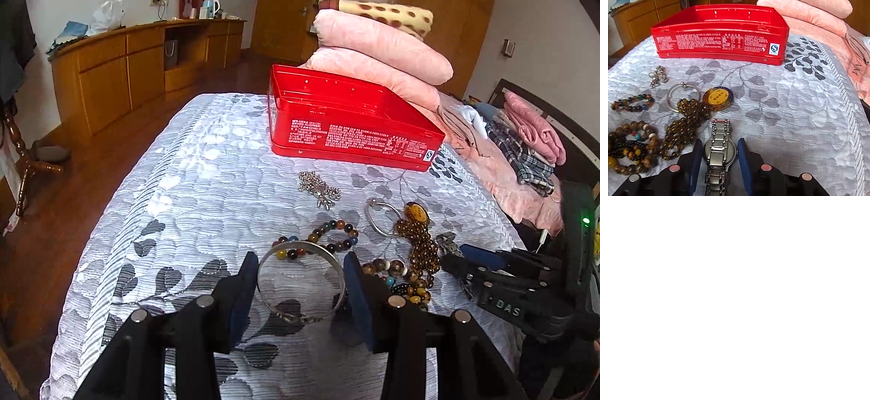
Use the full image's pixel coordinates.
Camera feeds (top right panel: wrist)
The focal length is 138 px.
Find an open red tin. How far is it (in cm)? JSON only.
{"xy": [720, 32], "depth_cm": 19.0}
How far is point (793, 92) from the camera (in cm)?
17.0
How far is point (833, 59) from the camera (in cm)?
23.2
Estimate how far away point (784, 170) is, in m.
0.108
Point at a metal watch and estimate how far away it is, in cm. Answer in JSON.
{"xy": [720, 153], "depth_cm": 11.7}
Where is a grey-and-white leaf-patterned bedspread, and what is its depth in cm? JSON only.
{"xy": [798, 115], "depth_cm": 14.5}
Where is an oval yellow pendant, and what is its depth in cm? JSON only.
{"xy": [718, 98], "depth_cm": 16.2}
